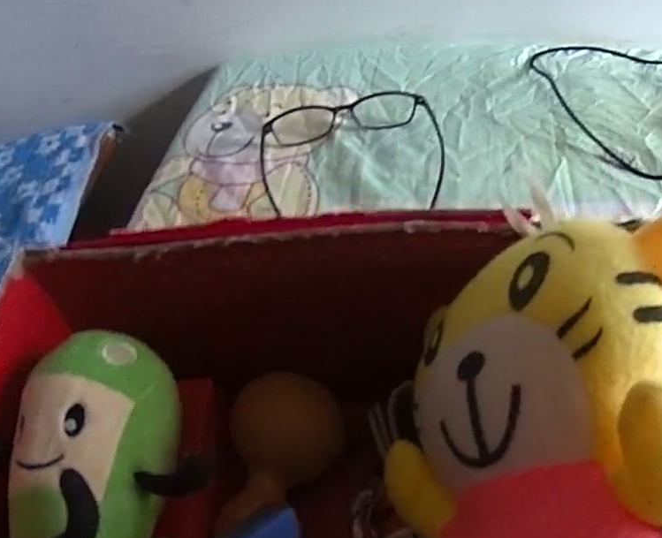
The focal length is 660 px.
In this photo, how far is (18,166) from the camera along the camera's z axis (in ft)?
2.101

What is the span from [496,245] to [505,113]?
1.031ft

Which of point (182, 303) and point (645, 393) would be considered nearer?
point (645, 393)

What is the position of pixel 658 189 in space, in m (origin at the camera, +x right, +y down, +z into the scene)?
(0.239, -0.065, 0.445)

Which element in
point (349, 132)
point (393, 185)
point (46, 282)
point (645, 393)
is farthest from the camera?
point (349, 132)

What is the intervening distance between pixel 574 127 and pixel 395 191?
16.4 centimetres

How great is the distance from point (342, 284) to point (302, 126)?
0.303 metres

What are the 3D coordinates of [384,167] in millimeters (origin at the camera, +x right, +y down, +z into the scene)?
(40, -78, 504)

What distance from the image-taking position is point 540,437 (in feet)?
0.608

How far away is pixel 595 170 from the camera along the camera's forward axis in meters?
0.470

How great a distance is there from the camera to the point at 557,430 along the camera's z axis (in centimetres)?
18.2

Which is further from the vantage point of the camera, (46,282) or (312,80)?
(312,80)

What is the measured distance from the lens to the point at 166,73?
0.709 metres

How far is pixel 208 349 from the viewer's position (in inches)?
12.72

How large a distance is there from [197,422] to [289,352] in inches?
2.24

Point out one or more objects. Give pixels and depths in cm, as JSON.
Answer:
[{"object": "green plush", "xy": [93, 456], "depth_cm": 23.5}, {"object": "yellow tiger plush", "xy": [548, 403], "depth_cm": 18.5}, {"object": "brown gourd", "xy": [283, 438], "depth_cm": 29.6}, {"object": "red cardboard box", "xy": [35, 332], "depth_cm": 30.2}]

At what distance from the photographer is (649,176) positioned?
0.455 metres

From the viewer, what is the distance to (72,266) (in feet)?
0.967
